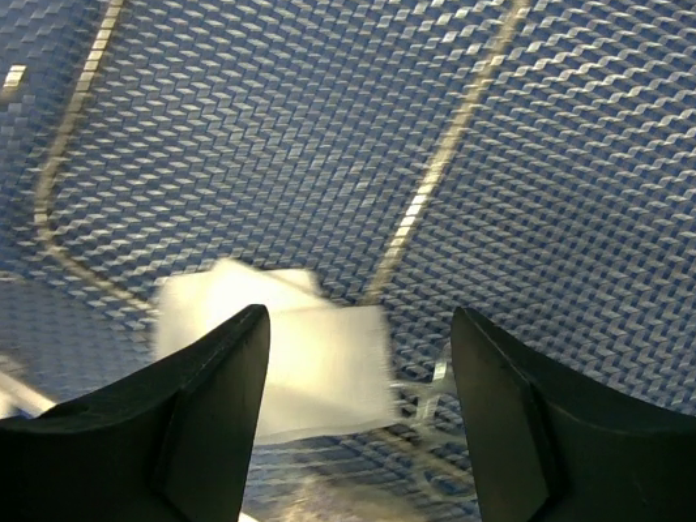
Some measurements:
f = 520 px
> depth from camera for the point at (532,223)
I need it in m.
About 0.199 metres.
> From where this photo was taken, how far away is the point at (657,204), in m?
About 0.191 metres.
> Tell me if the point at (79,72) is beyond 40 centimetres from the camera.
No
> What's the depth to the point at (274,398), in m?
I'd estimate 0.201 metres.
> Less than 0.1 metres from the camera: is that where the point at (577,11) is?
No
